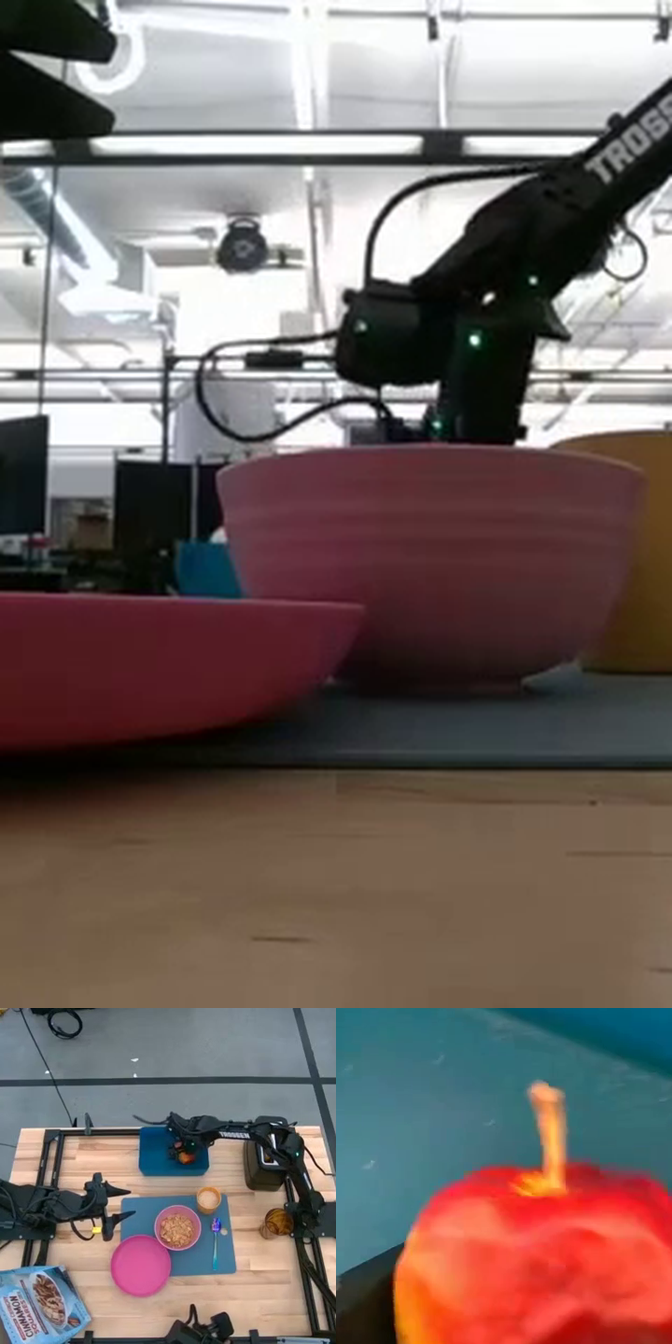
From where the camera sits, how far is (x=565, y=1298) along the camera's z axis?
6.4cm

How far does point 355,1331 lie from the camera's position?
0.067 meters

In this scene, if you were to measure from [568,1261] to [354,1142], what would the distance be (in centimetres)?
10.9

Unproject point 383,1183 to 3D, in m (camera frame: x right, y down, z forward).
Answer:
(-0.048, 0.003, 0.141)

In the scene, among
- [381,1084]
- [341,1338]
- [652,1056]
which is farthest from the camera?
[381,1084]

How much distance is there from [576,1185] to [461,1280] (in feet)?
0.109

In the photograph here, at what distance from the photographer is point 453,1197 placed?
77 mm

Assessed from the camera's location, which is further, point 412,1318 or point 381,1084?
point 381,1084

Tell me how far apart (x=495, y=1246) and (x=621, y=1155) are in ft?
0.265

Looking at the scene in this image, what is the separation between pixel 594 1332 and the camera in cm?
6.3

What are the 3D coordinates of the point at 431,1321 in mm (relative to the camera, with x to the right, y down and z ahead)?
(-14, 28, 67)

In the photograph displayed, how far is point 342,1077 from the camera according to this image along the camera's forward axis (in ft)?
0.470

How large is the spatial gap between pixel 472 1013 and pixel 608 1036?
5.3cm

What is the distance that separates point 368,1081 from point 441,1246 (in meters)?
0.098

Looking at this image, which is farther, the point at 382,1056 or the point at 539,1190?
the point at 382,1056

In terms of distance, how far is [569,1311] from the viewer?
6.4 centimetres

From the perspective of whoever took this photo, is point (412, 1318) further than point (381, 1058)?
No

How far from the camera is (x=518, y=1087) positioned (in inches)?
5.31

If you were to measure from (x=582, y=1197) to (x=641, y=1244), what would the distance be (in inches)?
0.61

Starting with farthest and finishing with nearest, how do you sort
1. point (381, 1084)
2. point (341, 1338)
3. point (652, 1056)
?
point (381, 1084), point (652, 1056), point (341, 1338)

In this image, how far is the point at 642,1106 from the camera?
0.423 feet

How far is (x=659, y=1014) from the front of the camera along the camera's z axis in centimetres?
10.1

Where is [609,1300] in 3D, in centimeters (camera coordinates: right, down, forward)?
(2.0, 2.4, 6.4)
